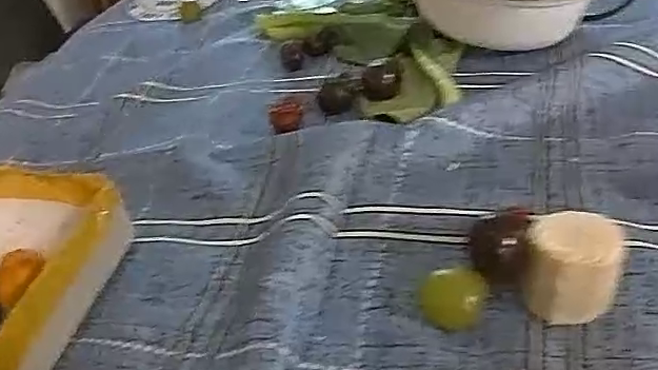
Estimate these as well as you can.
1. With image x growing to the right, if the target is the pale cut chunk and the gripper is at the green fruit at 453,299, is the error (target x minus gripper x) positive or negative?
positive
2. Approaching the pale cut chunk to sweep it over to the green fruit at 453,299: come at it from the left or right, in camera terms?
right
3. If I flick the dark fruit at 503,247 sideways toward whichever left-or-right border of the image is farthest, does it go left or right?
left
